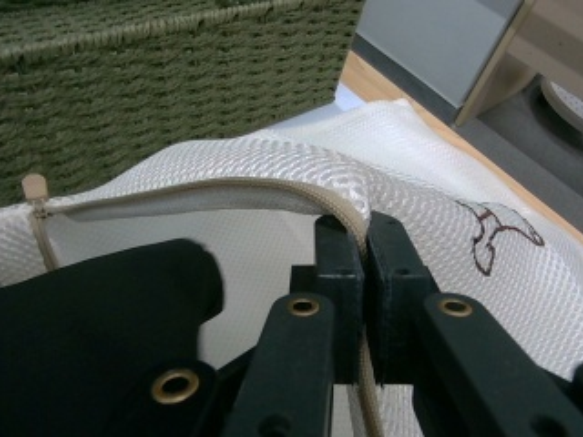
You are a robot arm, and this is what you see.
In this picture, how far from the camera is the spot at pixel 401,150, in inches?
Roughly 15.1 inches.
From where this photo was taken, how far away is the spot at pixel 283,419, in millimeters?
Roughly 49 millimeters.
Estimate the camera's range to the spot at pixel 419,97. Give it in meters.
Roughly 1.495 meters.
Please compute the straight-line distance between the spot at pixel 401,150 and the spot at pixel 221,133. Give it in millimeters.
Roughly 173 millimeters.
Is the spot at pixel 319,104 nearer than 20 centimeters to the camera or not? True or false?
False.
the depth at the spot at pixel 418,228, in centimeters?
Roughly 16.2 centimeters.
